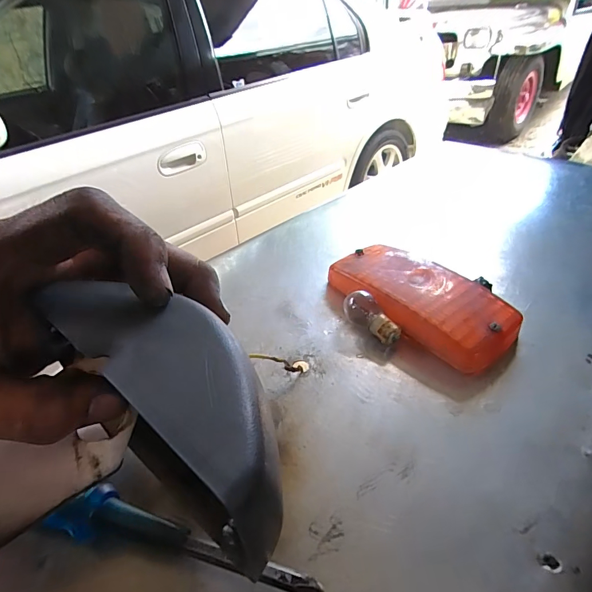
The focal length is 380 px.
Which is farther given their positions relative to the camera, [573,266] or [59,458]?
[573,266]

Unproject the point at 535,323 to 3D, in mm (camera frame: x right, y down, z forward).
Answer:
(169, 19, 265)

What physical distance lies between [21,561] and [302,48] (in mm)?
2325

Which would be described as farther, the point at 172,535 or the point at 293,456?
the point at 293,456

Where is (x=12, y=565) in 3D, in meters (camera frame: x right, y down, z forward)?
(-0.118, 0.112, 0.156)

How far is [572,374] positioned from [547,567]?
11.8 cm

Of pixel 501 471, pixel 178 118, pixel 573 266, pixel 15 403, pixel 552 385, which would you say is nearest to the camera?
pixel 15 403

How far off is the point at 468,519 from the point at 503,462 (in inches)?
1.44

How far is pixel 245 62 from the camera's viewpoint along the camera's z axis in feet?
5.857

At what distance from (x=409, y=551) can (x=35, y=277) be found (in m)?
0.190

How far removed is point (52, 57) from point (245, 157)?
133.9 centimetres

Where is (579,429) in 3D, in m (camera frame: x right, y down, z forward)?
(0.151, 0.071, 0.200)

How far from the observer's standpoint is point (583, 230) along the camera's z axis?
1.159ft

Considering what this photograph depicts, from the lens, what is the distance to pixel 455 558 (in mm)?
157

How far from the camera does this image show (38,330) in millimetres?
165

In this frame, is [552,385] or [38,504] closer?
[38,504]

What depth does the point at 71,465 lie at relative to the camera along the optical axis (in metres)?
0.150

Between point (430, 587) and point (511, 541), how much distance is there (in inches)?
1.63

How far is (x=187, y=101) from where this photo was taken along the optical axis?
1.284 m

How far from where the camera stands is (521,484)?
0.586 feet

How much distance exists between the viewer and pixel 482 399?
0.218 metres

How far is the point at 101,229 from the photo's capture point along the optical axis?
135mm

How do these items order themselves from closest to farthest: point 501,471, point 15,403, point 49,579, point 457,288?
point 15,403 < point 49,579 < point 501,471 < point 457,288
